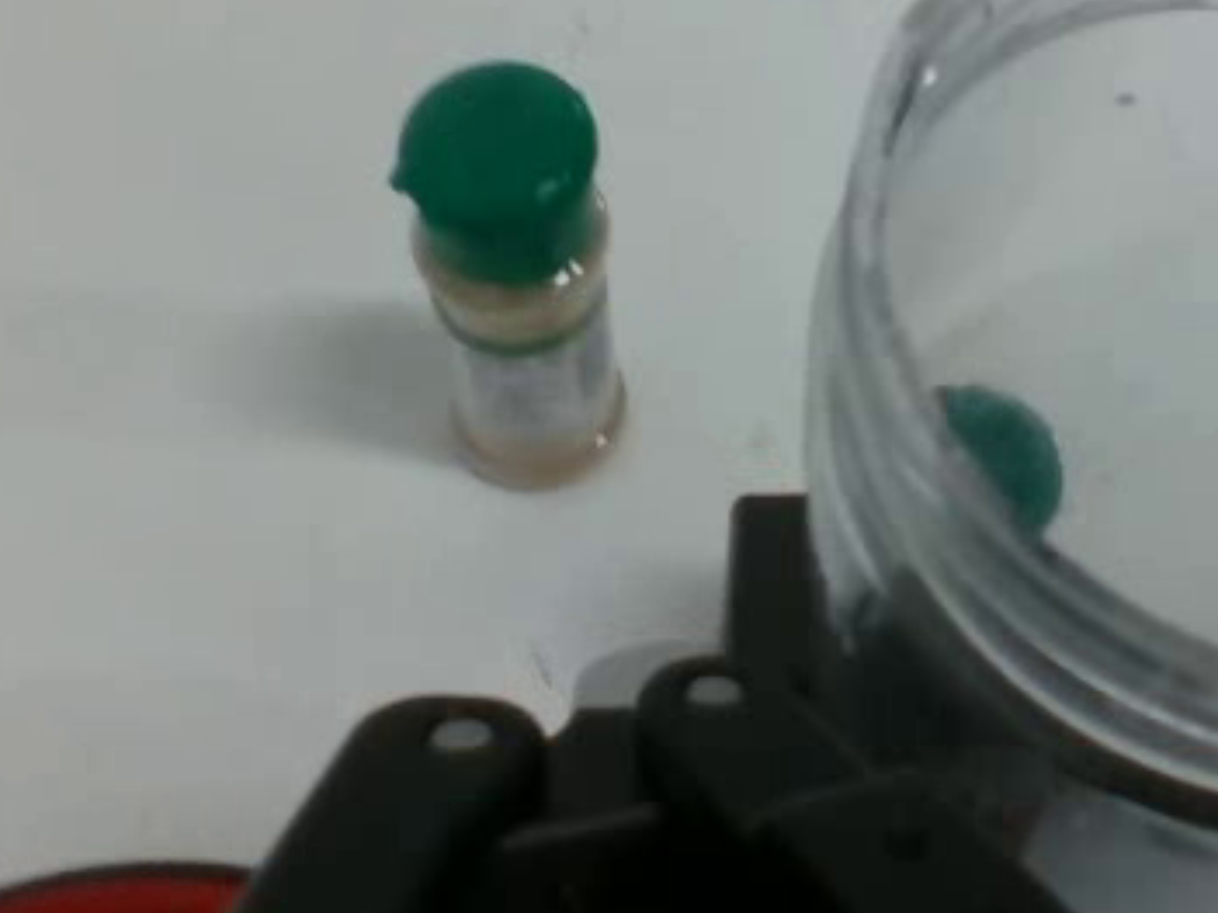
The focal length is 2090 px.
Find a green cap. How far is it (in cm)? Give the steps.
Position in the image: (497, 140)
Edge pixels: (494, 64), (494, 279)
Size in pixels = 279 - 64 = 215 px
True size ~ 4.0 cm
Distance = focal length * true size / size in pixels = 2090 * 4.0 / 215 = 38.9 cm
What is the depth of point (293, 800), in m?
0.416
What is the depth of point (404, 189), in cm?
37.7
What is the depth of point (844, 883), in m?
0.111
